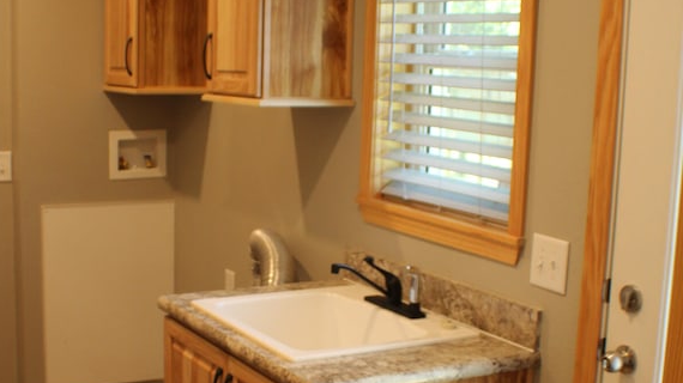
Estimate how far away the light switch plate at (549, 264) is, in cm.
261.5
